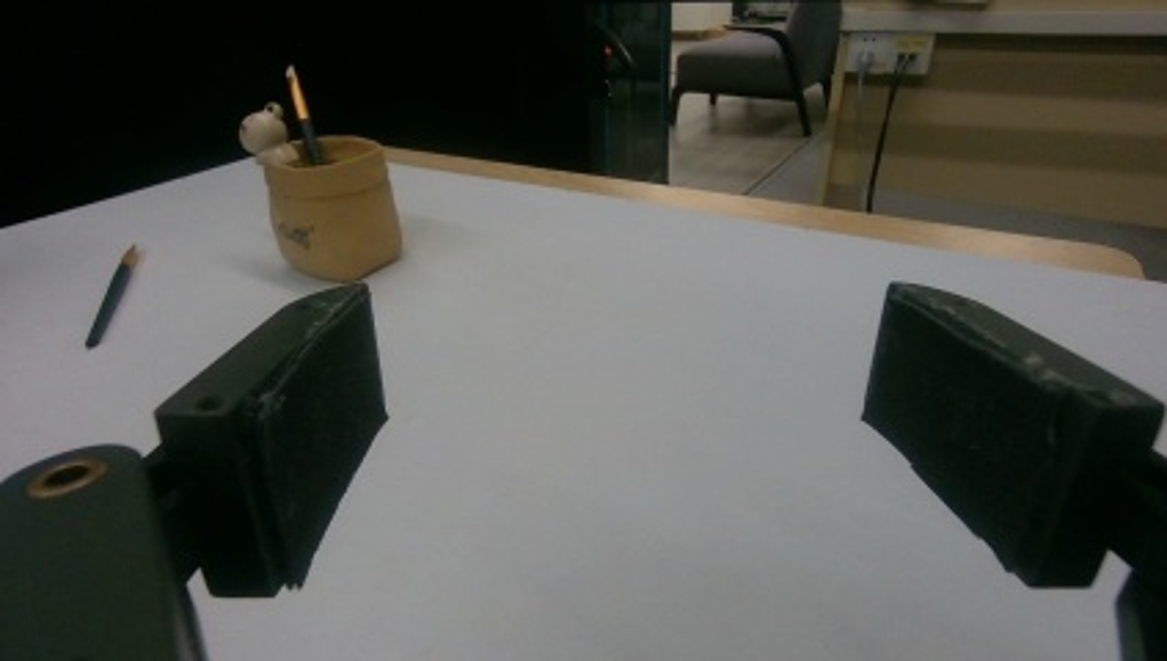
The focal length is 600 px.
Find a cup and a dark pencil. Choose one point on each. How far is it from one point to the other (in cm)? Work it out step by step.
Cup: pixel (328, 199), depth ≈ 36.1 cm
Dark pencil: pixel (114, 290), depth ≈ 38.8 cm
Difference in the image plane ≈ 16.2 cm
Depth difference = 38.8 − 36.1 = 2.7 cm
Distance = √(difference in the image plane² + depth difference²) = √(16.2² + 2.7²) = 16.4 cm
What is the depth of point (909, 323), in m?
0.082
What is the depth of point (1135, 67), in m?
1.134
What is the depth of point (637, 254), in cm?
40.3
